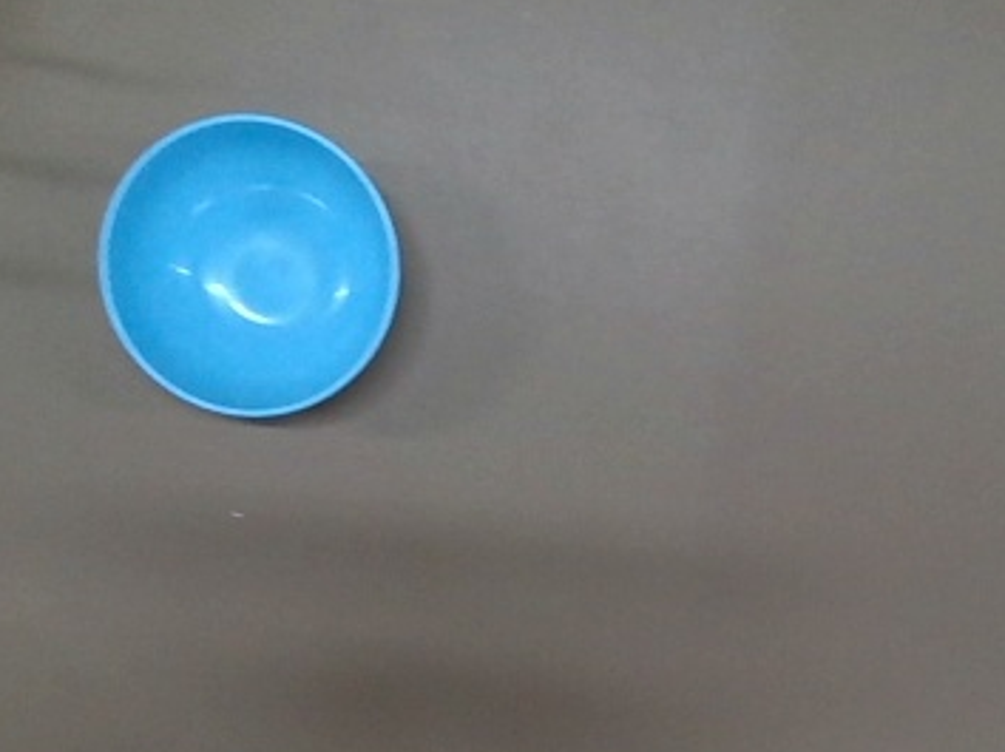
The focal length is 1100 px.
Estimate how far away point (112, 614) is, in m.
0.564
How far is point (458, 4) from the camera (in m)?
0.524
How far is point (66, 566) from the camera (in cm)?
56.0
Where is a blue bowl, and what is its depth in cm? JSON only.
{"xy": [248, 239], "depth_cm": 52.7}
